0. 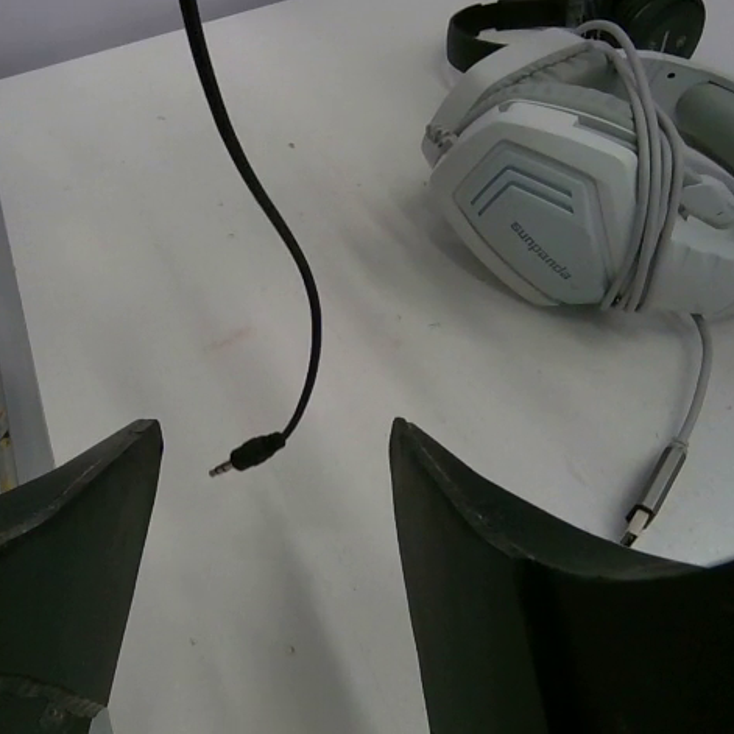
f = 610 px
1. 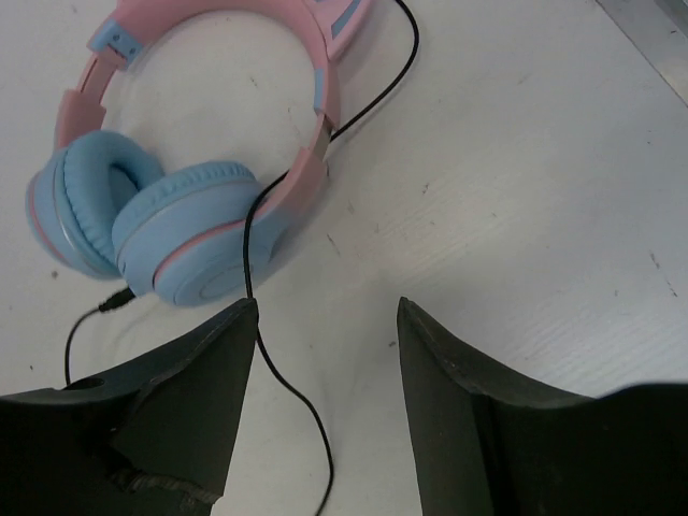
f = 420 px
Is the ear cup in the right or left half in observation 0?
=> right
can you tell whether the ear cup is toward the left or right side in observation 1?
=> left
